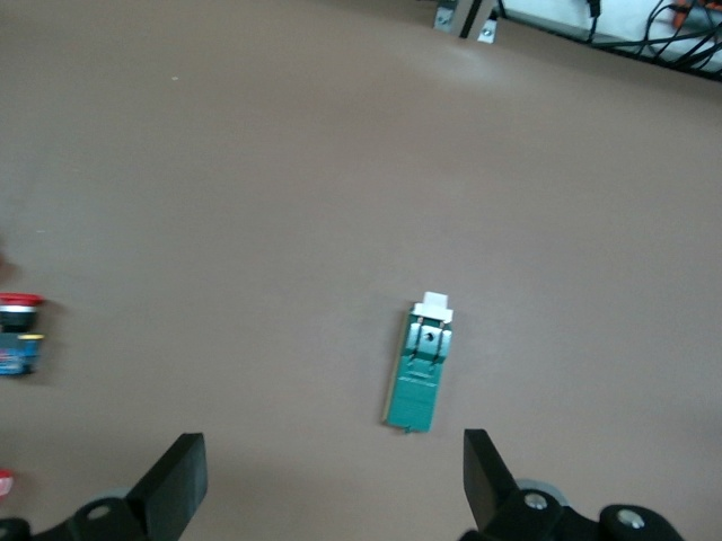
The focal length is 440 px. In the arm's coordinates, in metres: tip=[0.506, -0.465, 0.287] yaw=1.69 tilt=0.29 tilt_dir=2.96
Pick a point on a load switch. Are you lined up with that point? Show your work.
Load switch: at (421, 366)
Where the gripper would land: (331, 389)
Offset right in the image ≈ 0.087 m
Offset up in the image ≈ 0.023 m
Image right, in the arm's axes = (cos(yaw), sin(yaw)) = (cos(1.69), sin(1.69)) = (-0.119, 0.993)
Image up, in the arm's axes = (-sin(yaw), cos(yaw)) = (-0.993, -0.119)
Move = offset right * image right + offset up * image up = 0.087 * (-0.119, 0.993) + 0.023 * (-0.993, -0.119) = (-0.033, 0.084) m
New position = tip + move = (0.506, -0.465) + (-0.033, 0.084) = (0.473, -0.381) m
Length of the move = sqrt((-0.033)^2 + 0.084^2) = 0.090 m
Lined up (within 0.02 m)? 0.090 >= 0.02, so no
